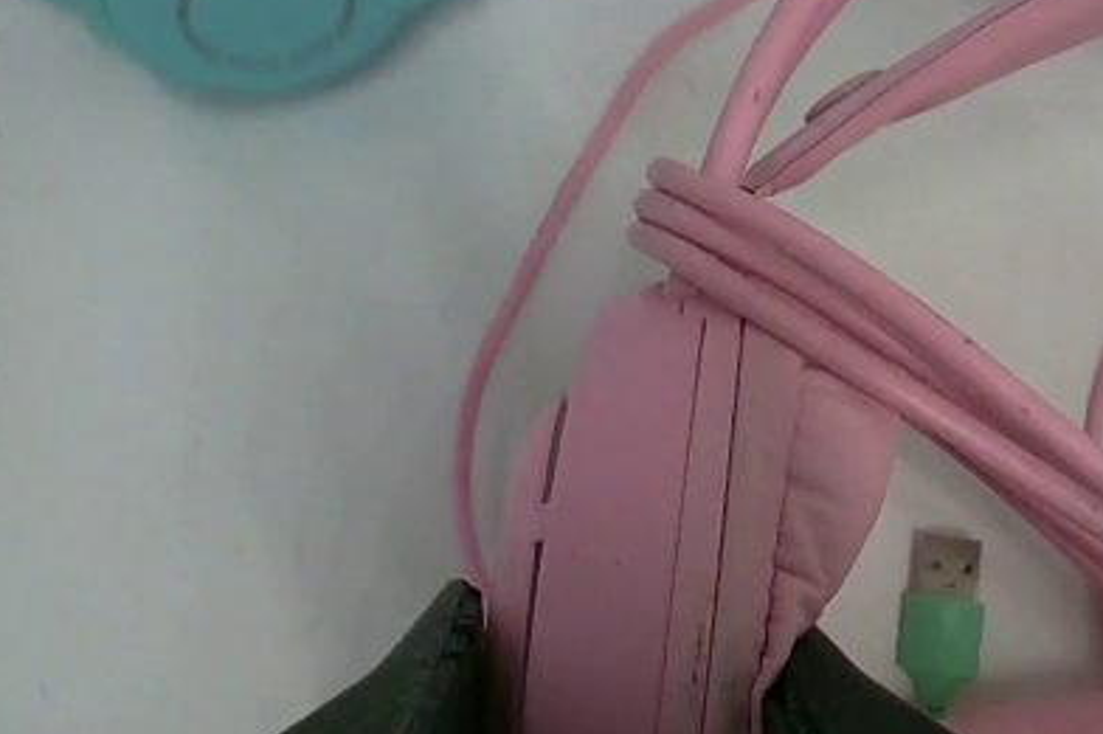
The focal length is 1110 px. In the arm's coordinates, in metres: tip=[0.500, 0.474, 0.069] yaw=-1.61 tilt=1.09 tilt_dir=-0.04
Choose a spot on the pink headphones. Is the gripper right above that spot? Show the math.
Pink headphones: at (702, 493)
Where the gripper would land: (615, 611)
Gap right in the picture ≈ 0.010 m
Gap up in the picture ≈ 0.009 m
Picture right, in the arm's axes = (cos(yaw), sin(yaw)) = (cos(-1.61), sin(-1.61)) = (-0.039, -0.999)
Picture up, in the arm's axes = (-sin(yaw), cos(yaw)) = (0.999, -0.039)
Move = gap right × picture right + gap up × picture up = 0.010 × (-0.039, -0.999) + 0.009 × (0.999, -0.039) = (0.009, -0.010) m
Target = tip + move = (0.500, 0.474) + (0.009, -0.010) = (0.509, 0.464) m
Length of the move = √(0.009² + (-0.010)²) = 0.013 m
Lined up (within 0.02 m)? 0.013 < 0.02, so yes
